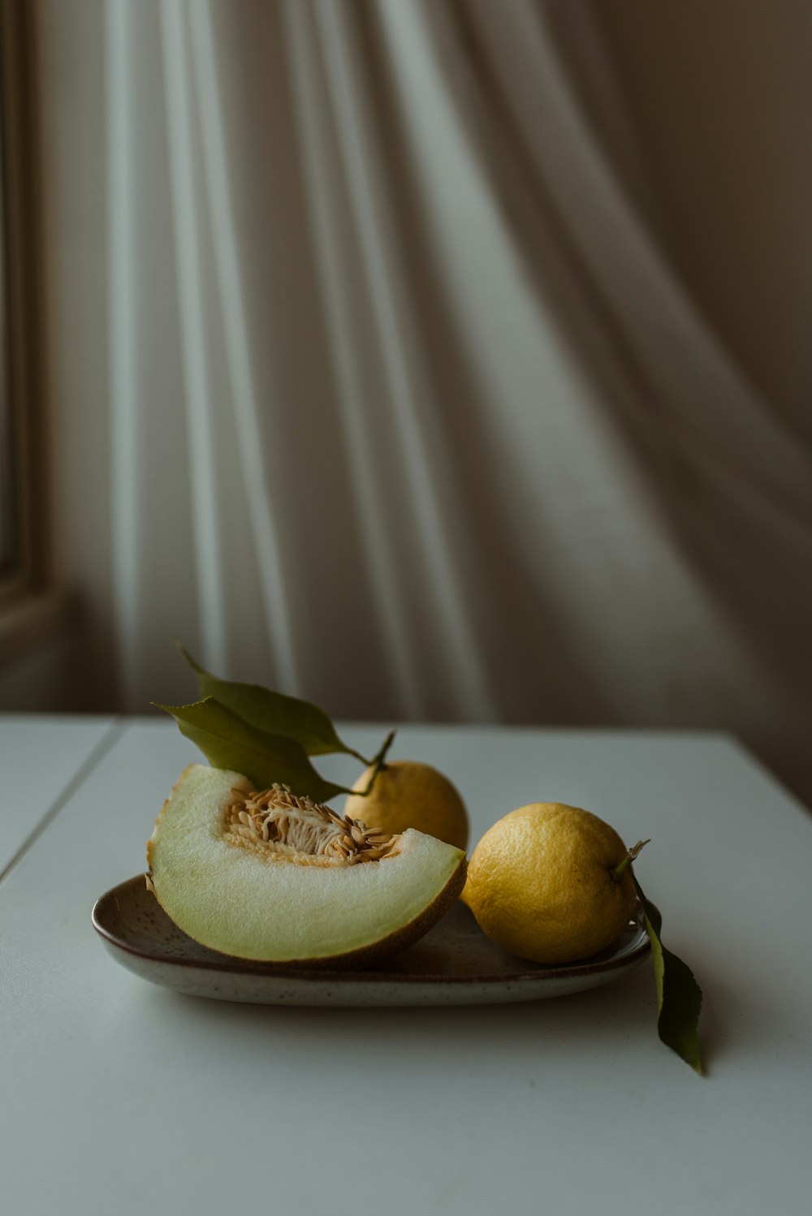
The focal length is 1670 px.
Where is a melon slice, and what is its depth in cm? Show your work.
Position in the image: (293, 874)
Edges: (147, 845), (449, 906)
Apparent size = √((449 - 147)² + (906 - 845)²) = 308 px
True size ≈ 13.7 cm
Depth = focal length · true size / apparent size = 1670 · 13.7 / 308 = 74.3 cm
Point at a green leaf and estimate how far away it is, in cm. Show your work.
Position in the image: (249, 748)
Edges: (154, 702), (349, 791)
Apparent size = √((349 - 154)² + (791 - 702)²) = 214 px
True size ≈ 10.4 cm
Depth = focal length · true size / apparent size = 1670 · 10.4 / 214 = 81.2 cm
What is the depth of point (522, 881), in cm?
76.5
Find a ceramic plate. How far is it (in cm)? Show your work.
Position in the image: (389, 981)
Edges: (107, 947), (632, 967)
Apparent size = √((632 - 107)² + (967 - 947)²) = 525 px
True size ≈ 23.3 cm
Depth = focal length · true size / apparent size = 1670 · 23.3 / 525 = 74.1 cm
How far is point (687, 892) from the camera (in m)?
0.935
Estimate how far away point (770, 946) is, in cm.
86.5
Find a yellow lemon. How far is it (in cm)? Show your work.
Position in the image: (550, 883)
Edges: (471, 859), (632, 910)
Apparent size = √((632 - 471)² + (910 - 859)²) = 169 px
True size ≈ 7.8 cm
Depth = focal length · true size / apparent size = 1670 · 7.8 / 169 = 77.1 cm
